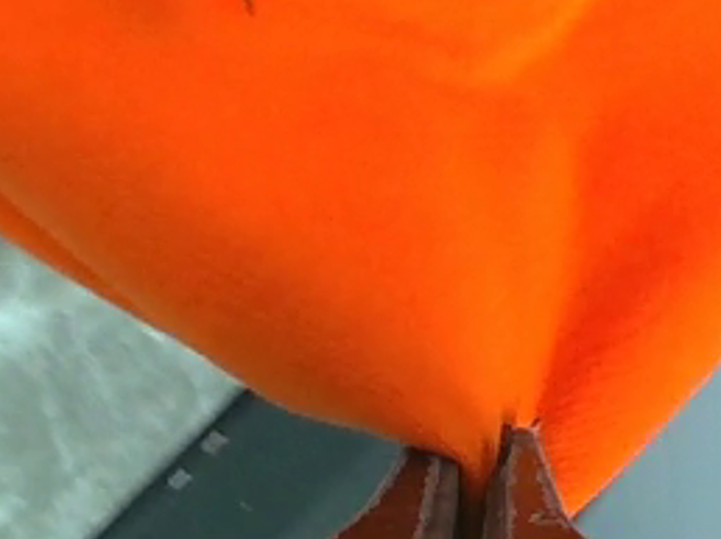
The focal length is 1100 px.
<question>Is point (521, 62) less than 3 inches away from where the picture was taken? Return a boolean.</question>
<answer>False</answer>
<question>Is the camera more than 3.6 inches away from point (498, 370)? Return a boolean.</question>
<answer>True</answer>
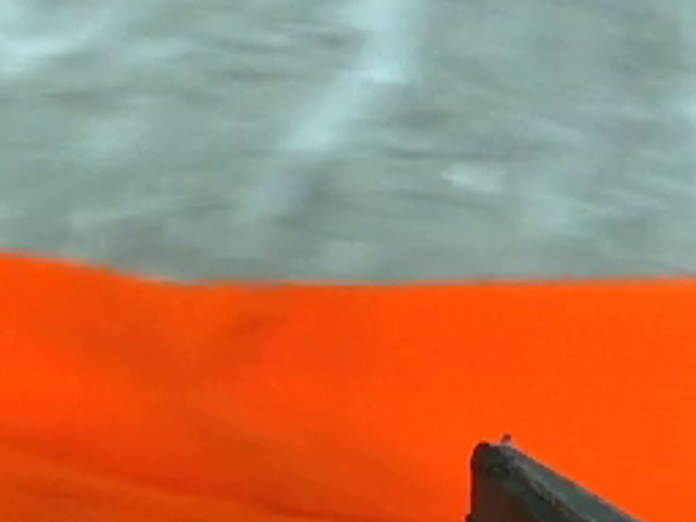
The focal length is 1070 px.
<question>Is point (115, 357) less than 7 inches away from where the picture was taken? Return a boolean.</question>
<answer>False</answer>
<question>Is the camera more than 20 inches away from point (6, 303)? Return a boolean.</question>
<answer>False</answer>
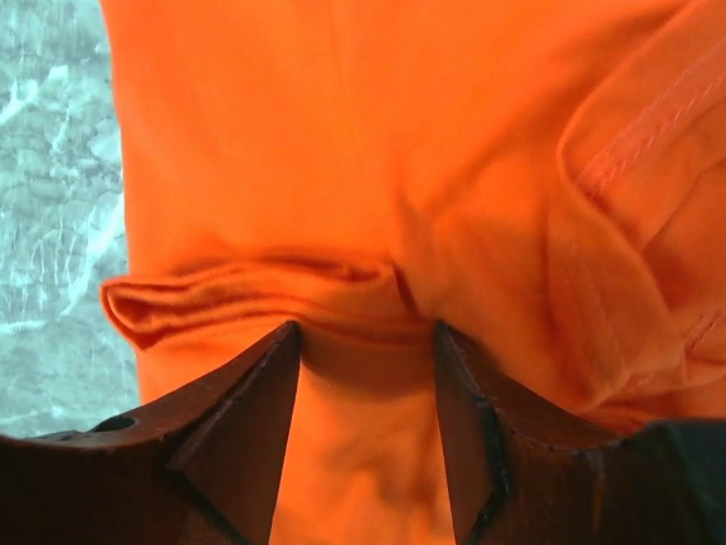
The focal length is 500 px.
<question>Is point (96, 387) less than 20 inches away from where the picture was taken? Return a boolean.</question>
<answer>True</answer>
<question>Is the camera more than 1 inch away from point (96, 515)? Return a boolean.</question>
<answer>True</answer>
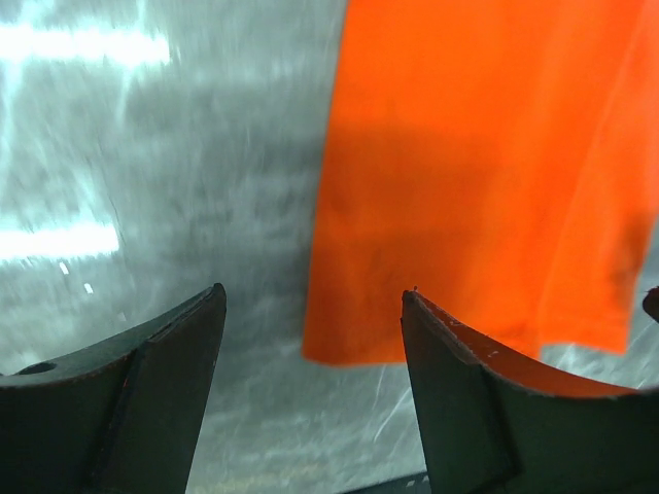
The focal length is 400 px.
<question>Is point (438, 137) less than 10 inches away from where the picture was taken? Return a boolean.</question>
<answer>True</answer>
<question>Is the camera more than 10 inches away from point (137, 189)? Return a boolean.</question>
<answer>False</answer>
